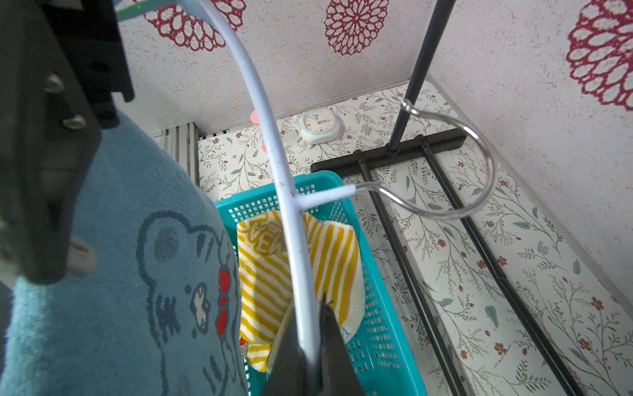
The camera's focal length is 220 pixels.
For pixel (380, 106) versus pixel (442, 173), closer to the camera is pixel (442, 173).
From where the picture was taken, pixel (448, 363) is about 331 mm away.
The Euclidean distance from pixel (247, 198) to pixel (443, 189) measures 418 mm.
When pixel (66, 150) and pixel (523, 303) are compared by distance to the camera, the closer is pixel (66, 150).
Pixel (448, 363) lies at a distance from pixel (380, 106) of about 566 mm.
Pixel (247, 198) lies at roughly 402 mm from the camera.
Straight-line distance, pixel (523, 303) to pixel (66, 150): 553 mm.
